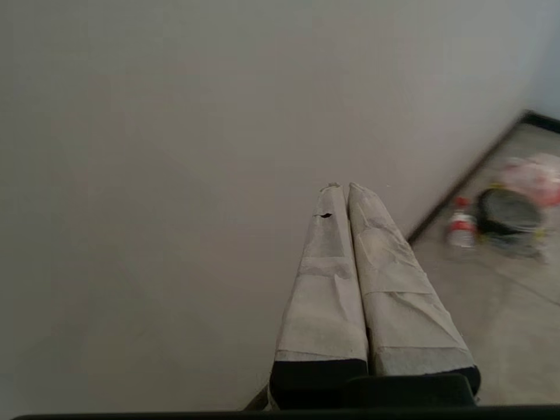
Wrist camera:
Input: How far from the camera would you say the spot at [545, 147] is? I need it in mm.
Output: ~1237 millimetres.
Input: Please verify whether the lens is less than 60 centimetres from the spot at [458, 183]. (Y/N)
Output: N.
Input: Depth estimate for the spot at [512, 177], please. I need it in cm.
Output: ~113.9 centimetres.
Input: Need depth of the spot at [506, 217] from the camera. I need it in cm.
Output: ~97.7 centimetres.
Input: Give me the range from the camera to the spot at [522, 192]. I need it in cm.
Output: ~108.9 centimetres.
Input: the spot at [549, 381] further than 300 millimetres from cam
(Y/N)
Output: Y.
